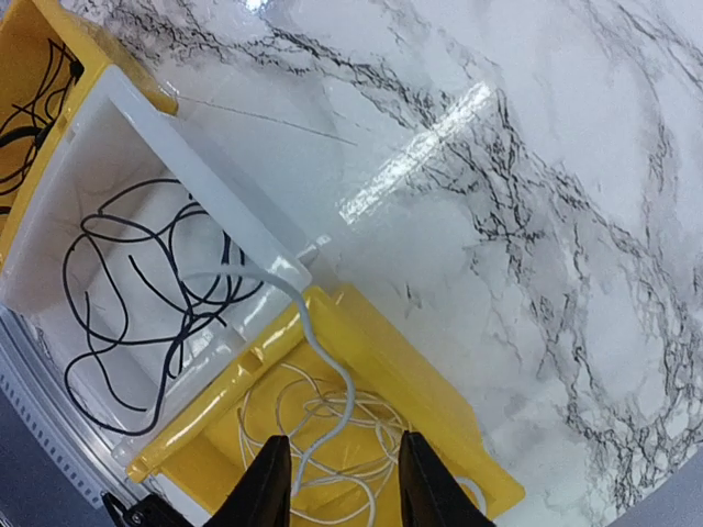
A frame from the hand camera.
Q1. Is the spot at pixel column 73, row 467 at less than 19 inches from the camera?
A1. Yes

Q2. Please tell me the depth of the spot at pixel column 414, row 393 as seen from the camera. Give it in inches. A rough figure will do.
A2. 5

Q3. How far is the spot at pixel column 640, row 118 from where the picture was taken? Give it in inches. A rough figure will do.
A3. 6

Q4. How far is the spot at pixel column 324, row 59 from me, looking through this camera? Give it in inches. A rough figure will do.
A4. 7

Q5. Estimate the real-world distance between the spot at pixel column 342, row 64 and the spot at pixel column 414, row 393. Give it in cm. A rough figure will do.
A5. 16

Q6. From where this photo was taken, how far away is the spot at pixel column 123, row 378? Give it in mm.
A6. 205

